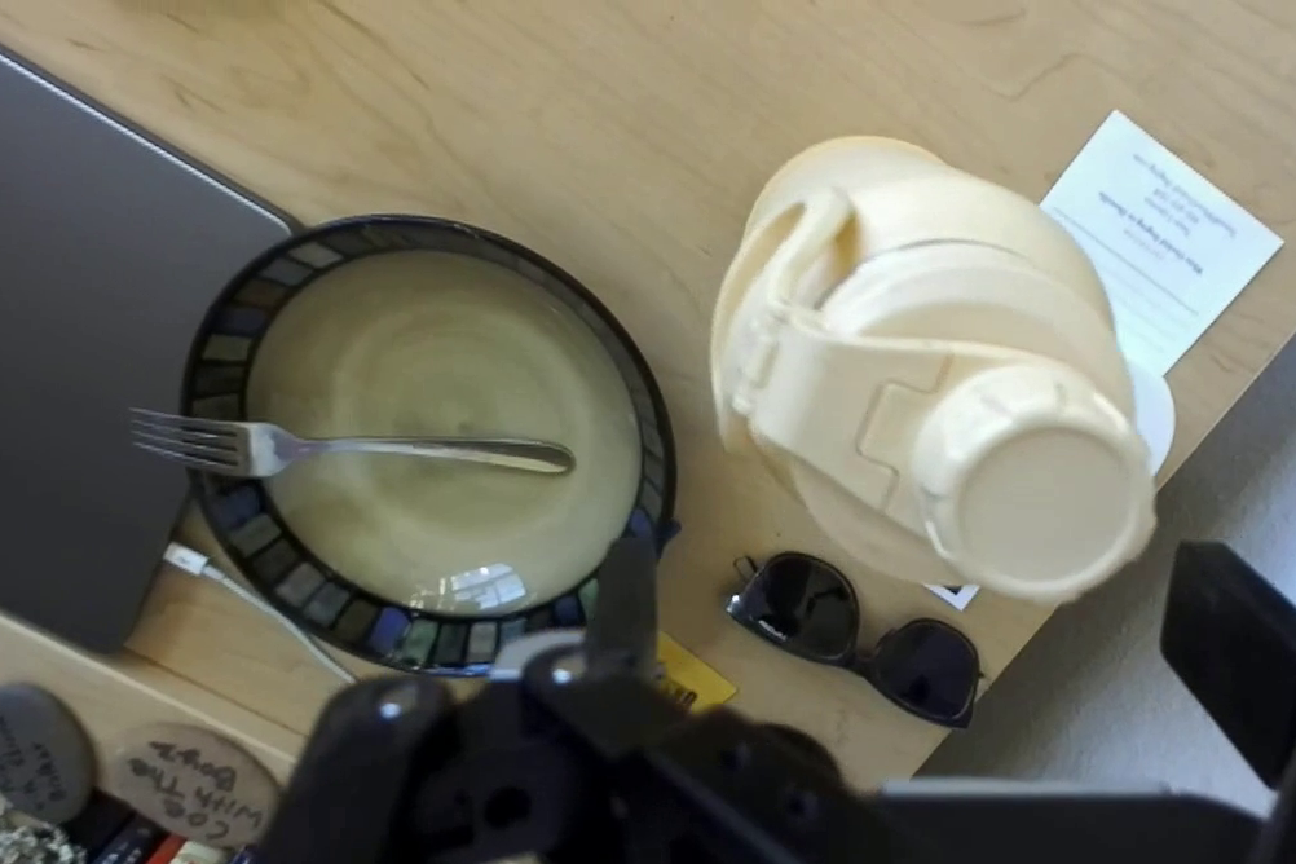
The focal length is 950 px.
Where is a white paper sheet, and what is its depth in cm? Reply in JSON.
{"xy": [1173, 241], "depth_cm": 39.9}
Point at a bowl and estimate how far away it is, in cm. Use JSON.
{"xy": [397, 327], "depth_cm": 40.8}
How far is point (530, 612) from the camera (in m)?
0.434
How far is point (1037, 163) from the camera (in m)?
0.392
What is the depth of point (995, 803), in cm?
9.5
